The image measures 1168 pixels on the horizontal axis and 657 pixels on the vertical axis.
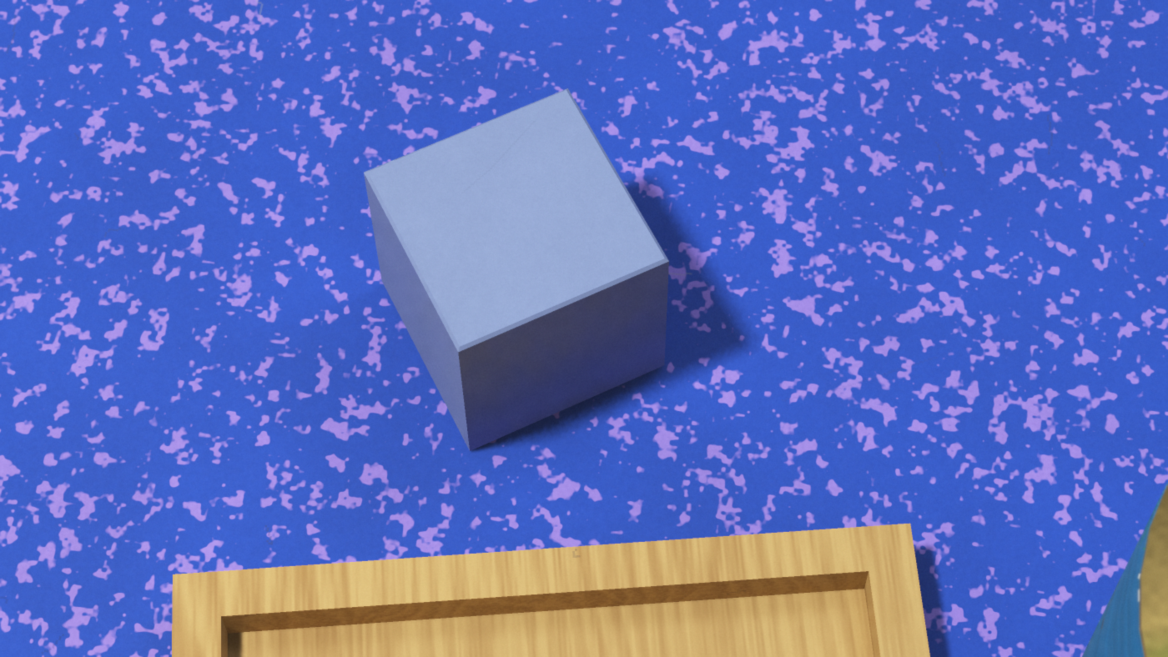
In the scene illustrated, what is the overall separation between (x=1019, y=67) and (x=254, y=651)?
168 mm

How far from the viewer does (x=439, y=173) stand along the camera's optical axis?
0.371 meters

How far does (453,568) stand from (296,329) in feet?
0.182

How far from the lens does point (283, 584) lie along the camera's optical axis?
1.198 ft

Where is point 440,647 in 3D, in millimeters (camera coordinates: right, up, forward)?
(-22, -49, 368)

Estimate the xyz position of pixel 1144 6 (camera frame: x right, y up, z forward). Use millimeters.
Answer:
(100, 57, 427)

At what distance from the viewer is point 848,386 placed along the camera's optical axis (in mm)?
392

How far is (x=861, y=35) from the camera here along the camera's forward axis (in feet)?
1.394

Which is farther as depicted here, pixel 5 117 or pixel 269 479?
pixel 5 117

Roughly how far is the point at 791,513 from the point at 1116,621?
0.405ft

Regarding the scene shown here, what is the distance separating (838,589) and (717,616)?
0.019 meters

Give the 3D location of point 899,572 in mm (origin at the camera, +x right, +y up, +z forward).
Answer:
(48, -37, 365)

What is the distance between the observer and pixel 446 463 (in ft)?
1.266

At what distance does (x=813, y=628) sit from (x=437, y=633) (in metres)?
0.058

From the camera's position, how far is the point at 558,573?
1.200 feet

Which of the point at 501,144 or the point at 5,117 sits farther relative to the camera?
the point at 5,117

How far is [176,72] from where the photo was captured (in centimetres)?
42.2

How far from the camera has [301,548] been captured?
1.244 feet

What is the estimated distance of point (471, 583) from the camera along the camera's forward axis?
365 millimetres

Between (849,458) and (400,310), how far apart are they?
0.077 meters
